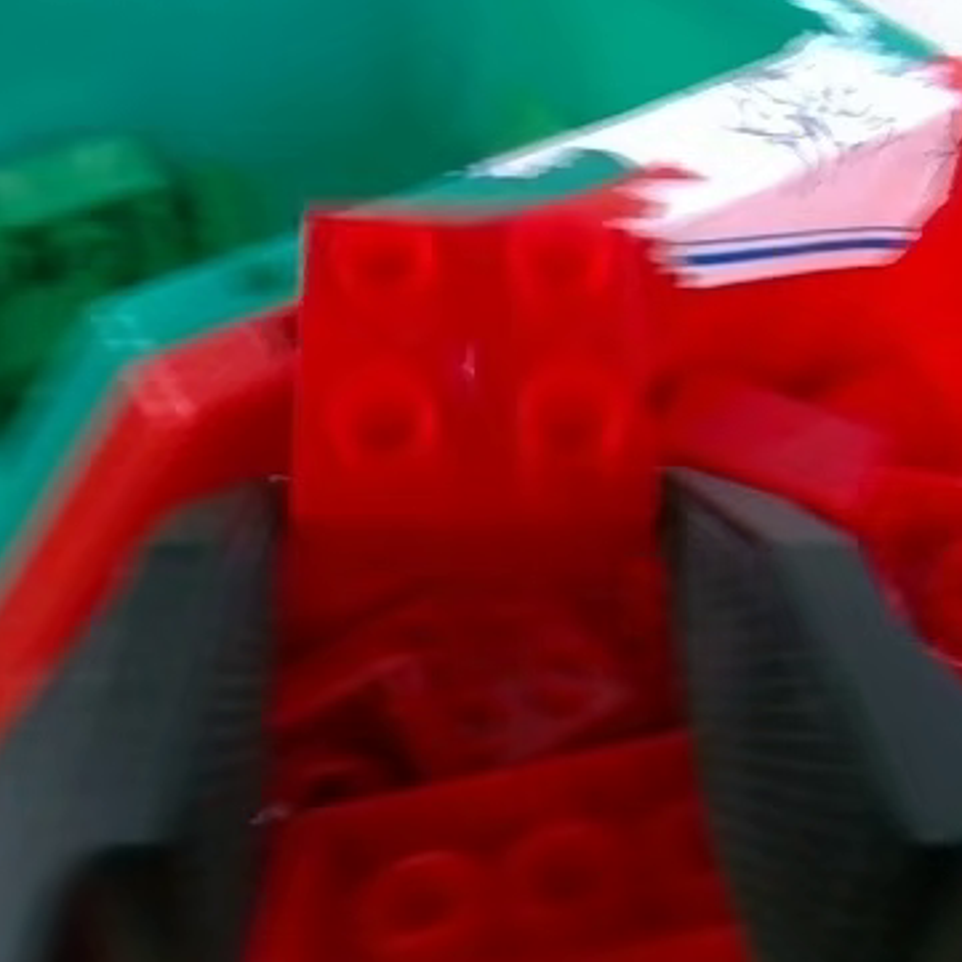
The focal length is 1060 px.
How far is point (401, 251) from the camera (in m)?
0.098
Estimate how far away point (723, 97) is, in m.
0.164
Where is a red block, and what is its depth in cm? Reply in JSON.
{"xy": [475, 350], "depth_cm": 9.4}
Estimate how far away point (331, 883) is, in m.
0.111
